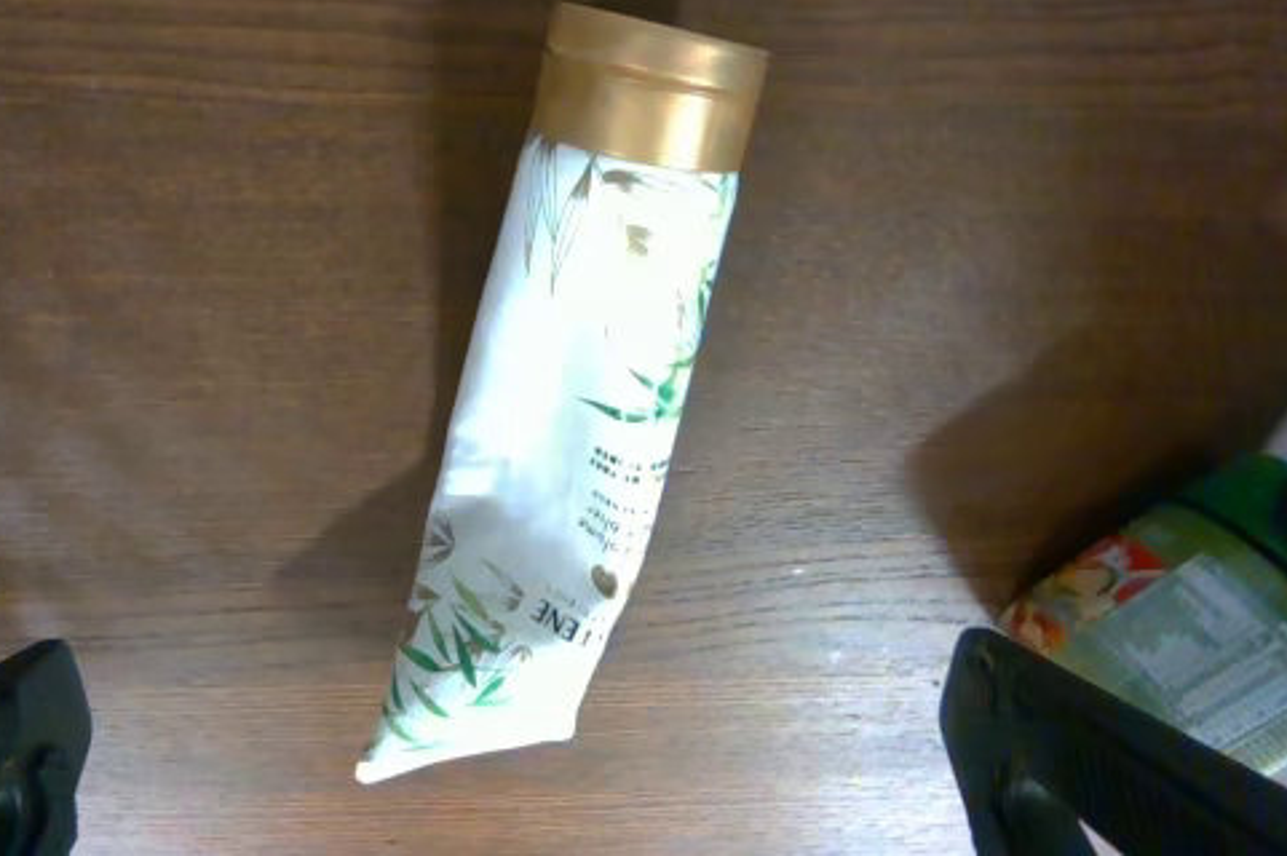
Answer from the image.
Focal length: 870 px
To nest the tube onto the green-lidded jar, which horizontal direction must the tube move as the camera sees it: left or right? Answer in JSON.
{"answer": "right"}
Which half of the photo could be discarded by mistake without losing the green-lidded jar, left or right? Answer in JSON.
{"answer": "left"}
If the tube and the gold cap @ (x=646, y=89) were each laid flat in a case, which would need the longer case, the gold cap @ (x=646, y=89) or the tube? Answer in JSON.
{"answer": "the tube"}
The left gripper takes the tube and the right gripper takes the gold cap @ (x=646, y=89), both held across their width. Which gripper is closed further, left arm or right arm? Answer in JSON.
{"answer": "right arm"}
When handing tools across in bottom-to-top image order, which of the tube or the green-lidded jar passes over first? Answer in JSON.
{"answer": "the green-lidded jar"}
